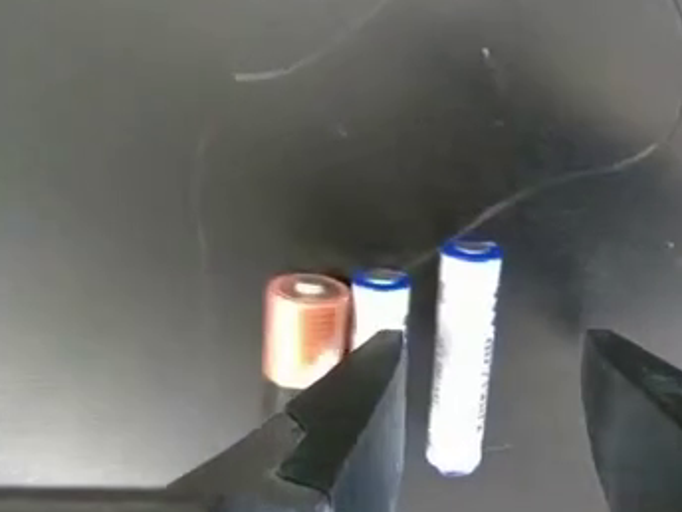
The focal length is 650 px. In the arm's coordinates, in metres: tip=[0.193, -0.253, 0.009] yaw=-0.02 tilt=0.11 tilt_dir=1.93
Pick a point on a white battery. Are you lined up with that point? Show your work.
White battery: pixel (460, 360)
Where the gripper would land: (489, 351)
Gap right in the picture ≈ -0.005 m
Gap up in the picture ≈ -0.001 m
Picture right, in the arm's axes = (cos(yaw), sin(yaw)) = (cos(-0.02), sin(-0.02)) = (1.000, -0.020)
Picture up, in the arm's axes = (-sin(yaw), cos(yaw)) = (0.020, 1.000)
Move = gap right × picture right + gap up × picture up = -0.005 × (1.000, -0.020) + (-0.001) × (0.020, 1.000) = (-0.005, -0.001) m
Target = tip + move = (0.193, -0.253) + (-0.005, -0.001) = (0.188, -0.254) m
Distance to move = √((-0.005)² + (-0.001)²) = 0.005 m
Lined up (within 0.02 m)? 0.005 < 0.02, so yes
